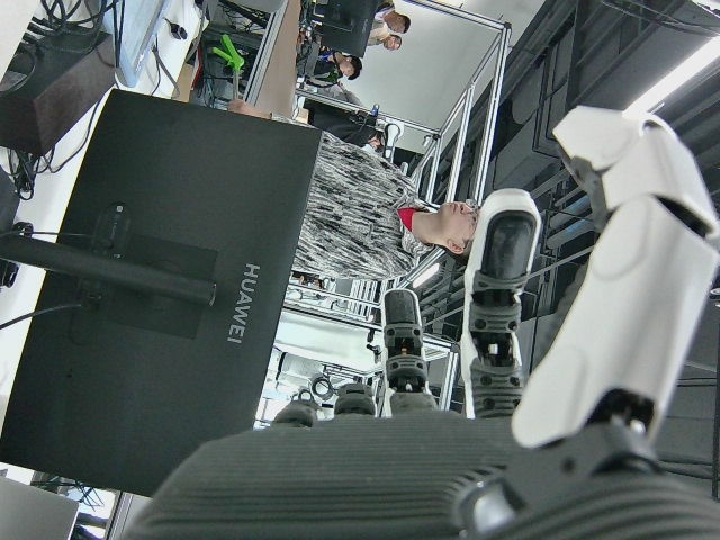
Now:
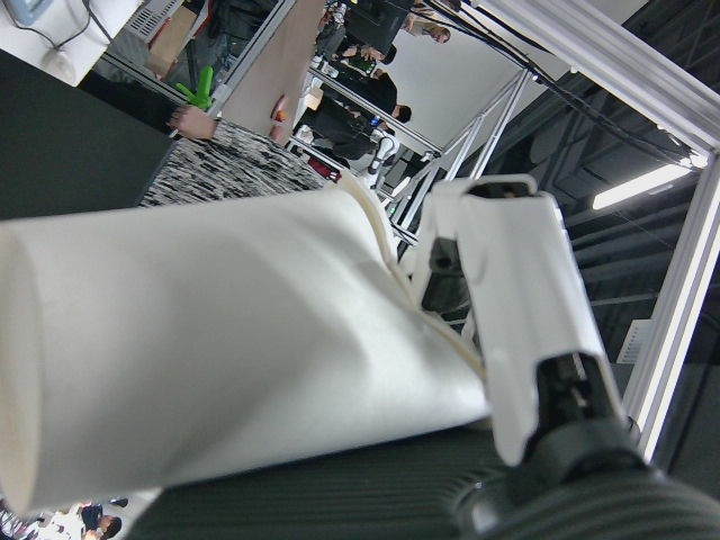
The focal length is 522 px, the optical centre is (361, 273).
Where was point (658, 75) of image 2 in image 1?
out of view
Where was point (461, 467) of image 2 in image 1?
on the gripper
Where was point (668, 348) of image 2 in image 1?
out of view
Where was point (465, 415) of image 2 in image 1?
out of view
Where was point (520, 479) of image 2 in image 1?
on the gripper
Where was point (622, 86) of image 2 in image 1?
out of view
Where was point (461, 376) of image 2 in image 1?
out of view
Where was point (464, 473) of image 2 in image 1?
on the gripper
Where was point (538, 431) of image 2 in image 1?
on the gripper
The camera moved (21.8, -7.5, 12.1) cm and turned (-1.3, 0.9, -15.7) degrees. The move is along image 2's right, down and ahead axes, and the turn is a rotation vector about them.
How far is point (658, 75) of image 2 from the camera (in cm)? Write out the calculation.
Match in image 1: out of view, so can't triangulate
Depth ≈ 59.9 cm
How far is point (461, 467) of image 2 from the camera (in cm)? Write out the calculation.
Match in image 1: it moves with the camera, so can't triangulate
Depth ≈ 12.8 cm
